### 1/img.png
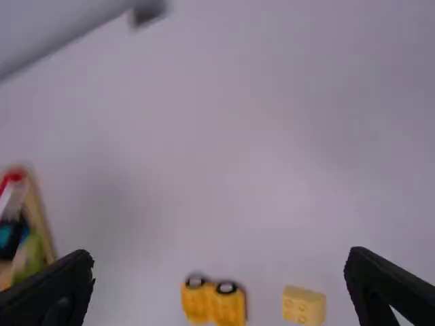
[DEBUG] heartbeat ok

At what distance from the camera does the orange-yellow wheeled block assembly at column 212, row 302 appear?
about 0.36 meters
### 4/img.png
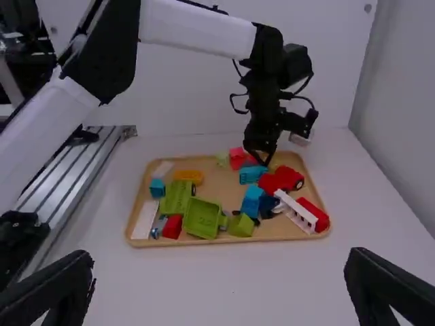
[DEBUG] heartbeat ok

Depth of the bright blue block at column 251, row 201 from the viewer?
about 0.51 meters
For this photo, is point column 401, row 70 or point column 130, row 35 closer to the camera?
point column 130, row 35
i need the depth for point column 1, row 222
about 0.45 meters
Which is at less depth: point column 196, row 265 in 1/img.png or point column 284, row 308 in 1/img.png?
point column 284, row 308 in 1/img.png
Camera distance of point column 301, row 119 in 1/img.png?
about 0.30 meters
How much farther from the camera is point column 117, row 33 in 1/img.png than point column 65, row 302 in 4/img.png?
0.31 meters
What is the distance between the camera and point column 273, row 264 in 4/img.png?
about 0.44 meters
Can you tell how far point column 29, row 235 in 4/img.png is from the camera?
about 0.44 meters
